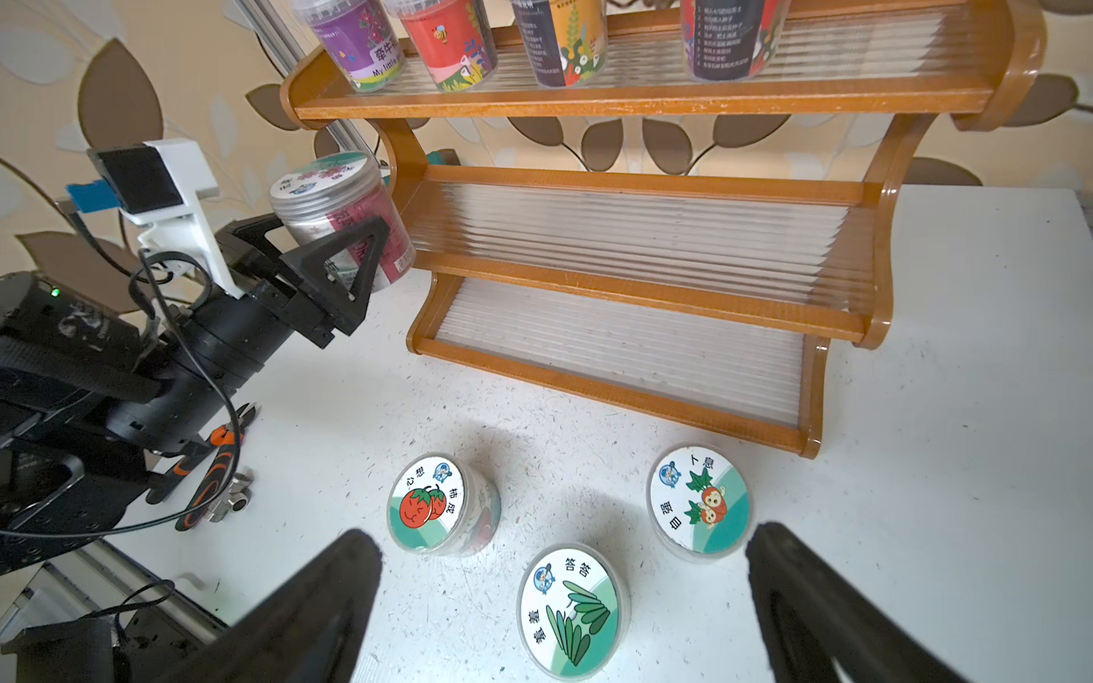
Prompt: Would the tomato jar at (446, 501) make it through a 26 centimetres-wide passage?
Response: yes

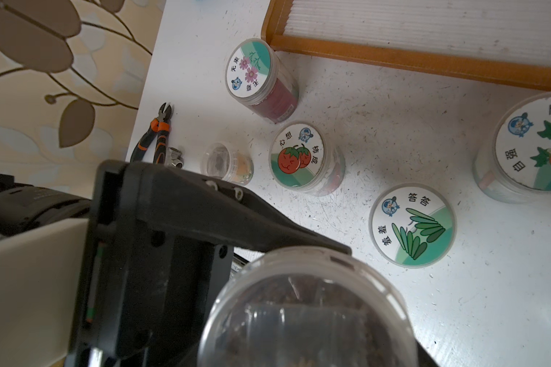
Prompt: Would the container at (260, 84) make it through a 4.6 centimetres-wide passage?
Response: no

